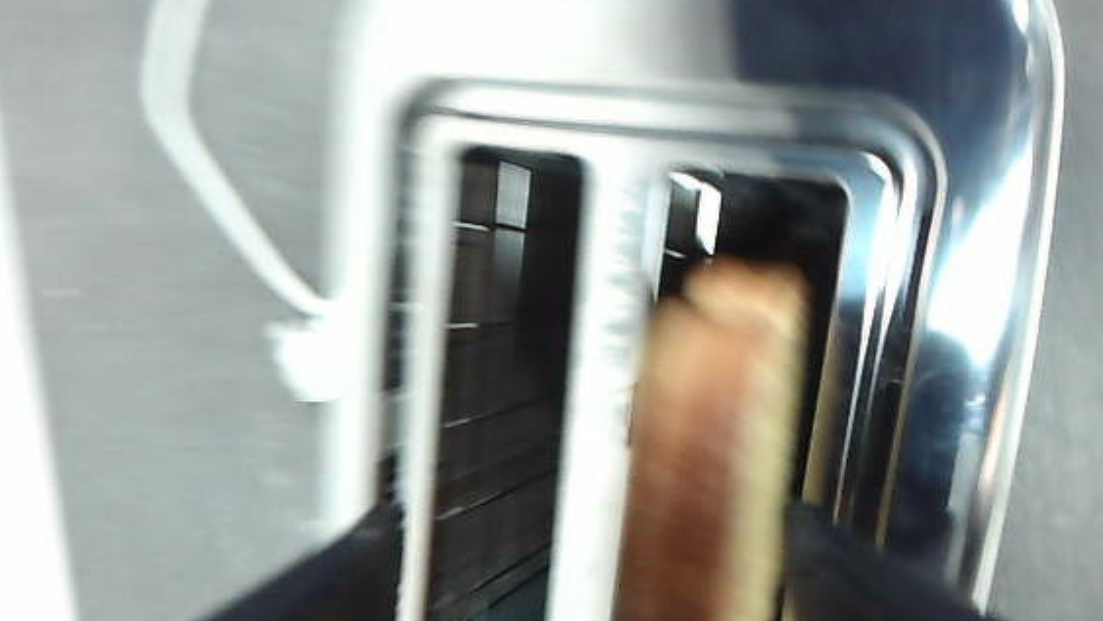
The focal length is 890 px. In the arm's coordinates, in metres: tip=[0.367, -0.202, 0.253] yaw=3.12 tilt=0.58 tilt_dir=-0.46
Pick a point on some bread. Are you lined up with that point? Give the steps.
Bread: at (712, 506)
Going straight down, the gripper lands at: (733, 450)
Offset right in the picture ≈ -0.005 m
Offset up in the picture ≈ -0.013 m
Picture right, in the arm's axes = (cos(yaw), sin(yaw)) = (cos(3.12), sin(3.12)) = (-1.000, 0.022)
Picture up, in the arm's axes = (-sin(yaw), cos(yaw)) = (-0.022, -1.000)
Move = offset right × picture right + offset up × picture up = -0.005 × (-1.000, 0.022) + (-0.013) × (-0.022, -1.000) = (0.005, 0.013) m
New position = tip + move = (0.367, -0.202) + (0.005, 0.013) = (0.372, -0.189) m
Length of the move = √(0.005² + 0.013²) = 0.014 m
Lined up (within 0.02 m)? 0.014 < 0.02, so yes
